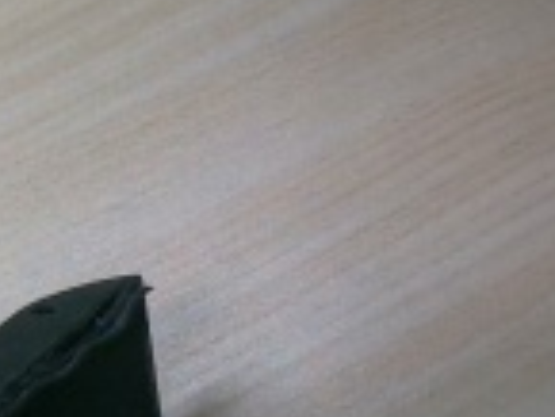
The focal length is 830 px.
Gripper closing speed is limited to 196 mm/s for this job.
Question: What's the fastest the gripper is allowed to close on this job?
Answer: The gripper may close at up to 196 mm/s.

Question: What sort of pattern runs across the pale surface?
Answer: It has a streaky wood-grain pattern running diagonally.

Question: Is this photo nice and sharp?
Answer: No, it looks soft and blurry, with little fine detail.

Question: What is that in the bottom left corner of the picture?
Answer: It is a dark, nearly black piece with a curved top edge, probably part of the gripper.

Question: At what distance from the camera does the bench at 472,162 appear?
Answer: 11.9 cm.

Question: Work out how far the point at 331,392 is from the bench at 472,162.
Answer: 3.9 cm.

